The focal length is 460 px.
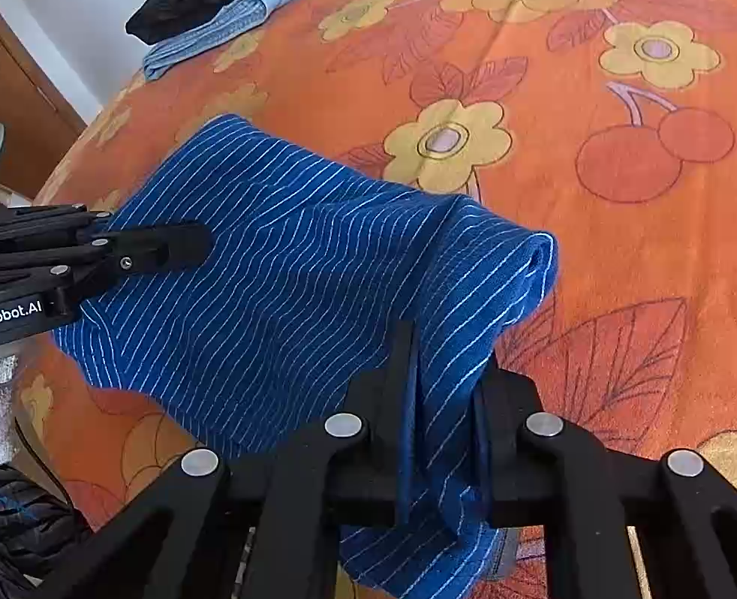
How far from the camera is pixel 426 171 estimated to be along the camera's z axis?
212 mm

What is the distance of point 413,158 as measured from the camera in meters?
0.220

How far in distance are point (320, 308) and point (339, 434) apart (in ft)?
0.280

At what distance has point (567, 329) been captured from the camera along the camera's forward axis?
0.149 metres

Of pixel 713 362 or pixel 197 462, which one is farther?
pixel 713 362

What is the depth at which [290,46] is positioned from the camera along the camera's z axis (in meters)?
0.352

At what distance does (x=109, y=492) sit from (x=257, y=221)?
0.539 feet

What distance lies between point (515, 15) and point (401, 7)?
107 millimetres

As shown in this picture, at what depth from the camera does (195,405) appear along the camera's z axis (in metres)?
0.179

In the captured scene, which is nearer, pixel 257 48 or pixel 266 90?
pixel 266 90

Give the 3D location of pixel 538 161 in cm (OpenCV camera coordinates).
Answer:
(7.5, -6.0, 18.8)

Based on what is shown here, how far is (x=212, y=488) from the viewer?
68 millimetres

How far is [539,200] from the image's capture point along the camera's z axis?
17.8 centimetres

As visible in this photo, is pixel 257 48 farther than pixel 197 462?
Yes

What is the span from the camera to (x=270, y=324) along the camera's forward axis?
171mm

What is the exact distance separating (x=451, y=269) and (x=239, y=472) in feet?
0.230

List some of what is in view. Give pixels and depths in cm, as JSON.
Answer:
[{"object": "pants", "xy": [312, 285], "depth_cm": 16.5}]

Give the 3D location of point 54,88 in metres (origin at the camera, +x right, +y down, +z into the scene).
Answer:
(-1.267, -0.729, 1.361)
